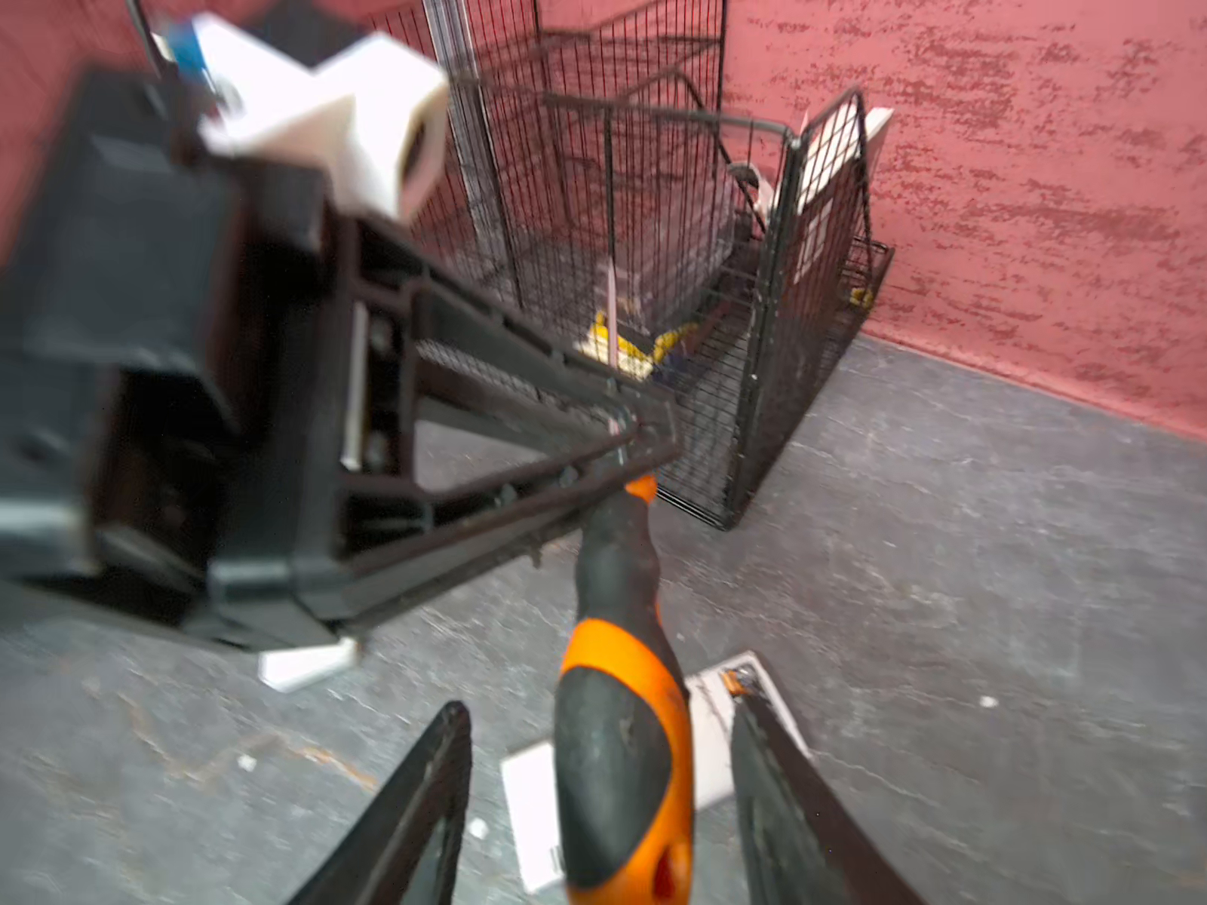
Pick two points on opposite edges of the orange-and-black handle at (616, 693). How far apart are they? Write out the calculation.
Real span ≈ 2.4 cm
Edge pixels: (554, 697), (688, 690)
Span in the image = √((688 − 554)² + (697 − 690)²) = 134 px
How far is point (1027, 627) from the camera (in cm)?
30.8
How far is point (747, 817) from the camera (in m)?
0.082
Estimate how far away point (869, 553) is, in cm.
34.9
